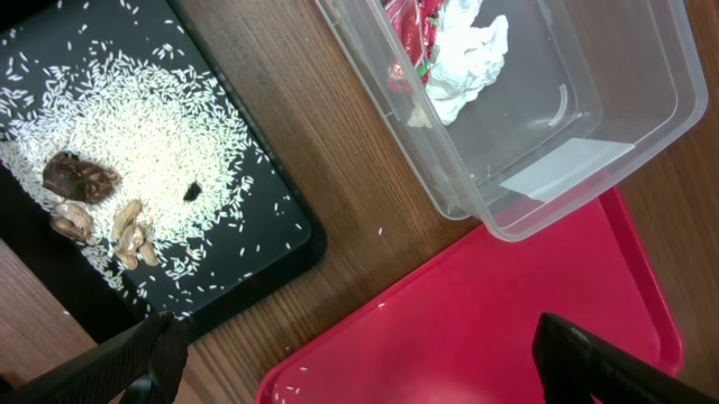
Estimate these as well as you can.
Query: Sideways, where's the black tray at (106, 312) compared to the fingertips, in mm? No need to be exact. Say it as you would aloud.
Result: Left by two hundred seven millimetres
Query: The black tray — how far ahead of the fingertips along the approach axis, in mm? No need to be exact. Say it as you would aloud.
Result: One hundred fifty-four millimetres
